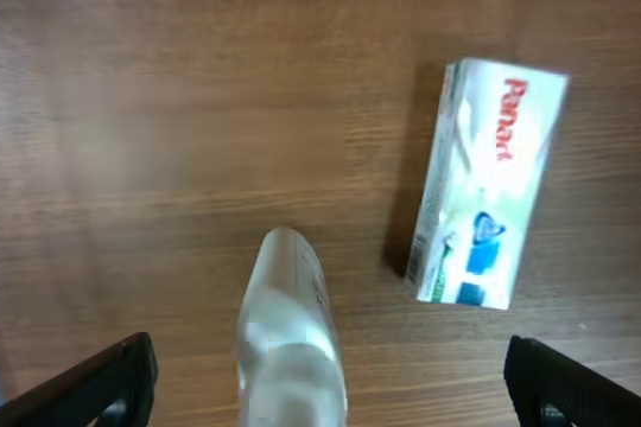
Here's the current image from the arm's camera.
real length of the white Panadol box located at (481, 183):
0.12 m
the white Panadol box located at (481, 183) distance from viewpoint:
0.18 m
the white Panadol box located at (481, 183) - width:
0.05 m
